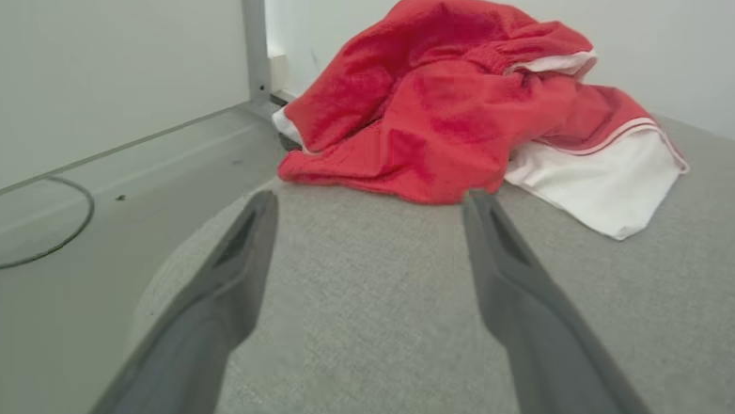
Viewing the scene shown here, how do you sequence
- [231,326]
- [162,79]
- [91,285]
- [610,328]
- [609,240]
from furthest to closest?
[162,79]
[91,285]
[609,240]
[610,328]
[231,326]

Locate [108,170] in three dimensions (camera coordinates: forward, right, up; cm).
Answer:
(97.2, -55.8, 7.8)

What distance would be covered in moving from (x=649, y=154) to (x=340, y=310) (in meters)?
0.264

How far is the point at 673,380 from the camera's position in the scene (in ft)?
0.753

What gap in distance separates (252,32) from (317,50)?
150 mm

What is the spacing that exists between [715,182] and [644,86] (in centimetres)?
35.0

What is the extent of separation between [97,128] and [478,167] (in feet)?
2.619

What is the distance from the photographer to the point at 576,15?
67.1 cm

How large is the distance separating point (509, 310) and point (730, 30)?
0.705 meters

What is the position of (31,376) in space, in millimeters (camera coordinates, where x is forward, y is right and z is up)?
(616, -462, -234)

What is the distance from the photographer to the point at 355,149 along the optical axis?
364 millimetres

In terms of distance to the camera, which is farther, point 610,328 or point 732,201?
point 732,201

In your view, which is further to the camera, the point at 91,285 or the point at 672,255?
the point at 91,285

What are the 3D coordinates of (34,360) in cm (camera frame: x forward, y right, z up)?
(63.7, -47.3, -21.9)

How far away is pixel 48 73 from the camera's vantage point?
0.736 metres

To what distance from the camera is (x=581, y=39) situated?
403mm

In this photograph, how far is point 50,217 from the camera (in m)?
0.876

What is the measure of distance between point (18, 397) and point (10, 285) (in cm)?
23.1

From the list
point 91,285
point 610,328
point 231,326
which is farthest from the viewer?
point 91,285

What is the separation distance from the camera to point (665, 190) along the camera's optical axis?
13.59 inches

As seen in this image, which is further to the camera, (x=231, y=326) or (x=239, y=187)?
(x=239, y=187)

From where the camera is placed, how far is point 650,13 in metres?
0.615

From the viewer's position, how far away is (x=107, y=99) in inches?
32.93
